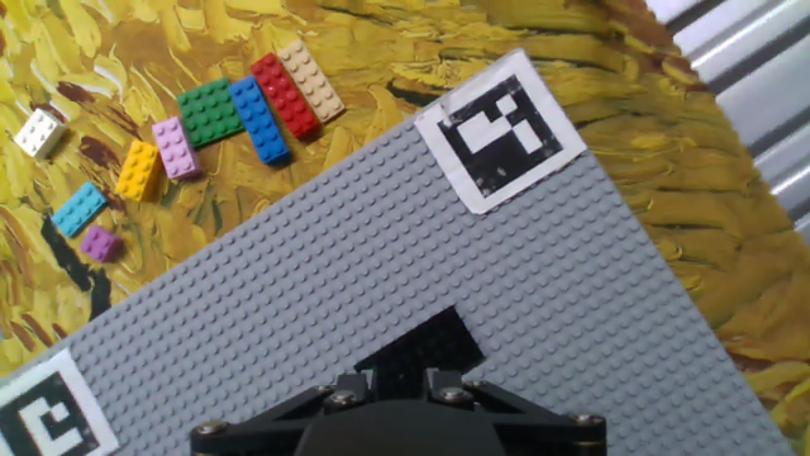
Question: Suppose the robot is aiming for the blue brick at pixel (246,93) but is positioned above the grey baseplate by mistake. To fix this, should it move right or left?
Answer: left

Question: If someone looked at this image through the back of the sheet, on which side of the blue brick at pixel (246,93) would they see the grey baseplate, right or left?
Answer: left

Question: In a Cartesian frame with y pointing up over the image, would subtracting the y of the blue brick at pixel (246,93) from the y of the grey baseplate give a negative or positive number?
Answer: negative

